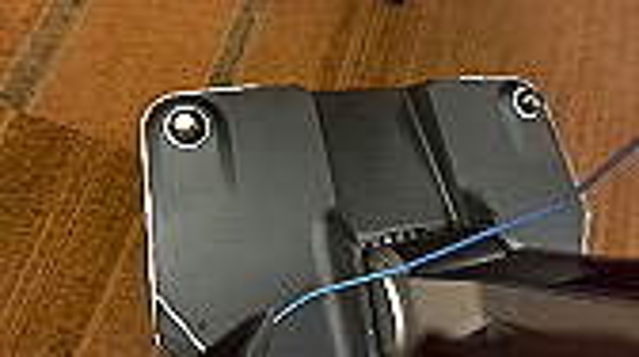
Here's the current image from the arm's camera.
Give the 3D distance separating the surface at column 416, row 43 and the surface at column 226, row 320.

I'd say 78.0 cm.

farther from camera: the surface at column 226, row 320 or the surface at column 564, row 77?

I'd go with the surface at column 564, row 77.

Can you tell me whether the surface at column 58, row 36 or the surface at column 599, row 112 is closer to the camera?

The surface at column 58, row 36 is closer to the camera.

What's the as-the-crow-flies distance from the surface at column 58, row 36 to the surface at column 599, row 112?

138.6 cm

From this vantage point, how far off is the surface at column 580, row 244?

I'd estimate 54.9 cm.

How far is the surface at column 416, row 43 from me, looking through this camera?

Its depth is about 86.9 cm.

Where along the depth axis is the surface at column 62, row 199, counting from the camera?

Looks like 62.8 cm.

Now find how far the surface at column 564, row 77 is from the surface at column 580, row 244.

About 61.2 cm.

